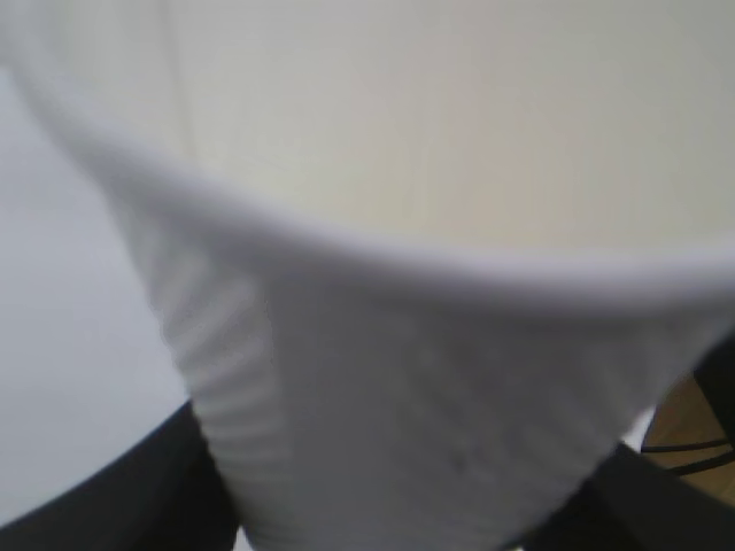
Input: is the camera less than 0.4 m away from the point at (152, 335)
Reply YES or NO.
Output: YES
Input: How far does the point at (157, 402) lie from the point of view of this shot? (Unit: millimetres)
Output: 268 mm
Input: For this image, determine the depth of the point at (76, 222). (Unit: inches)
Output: 14.5 in
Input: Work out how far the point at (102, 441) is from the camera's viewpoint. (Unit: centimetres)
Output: 25.0 cm
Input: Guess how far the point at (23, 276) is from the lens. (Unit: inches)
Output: 12.9 in
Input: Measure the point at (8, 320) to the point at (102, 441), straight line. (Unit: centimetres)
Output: 10.1 cm
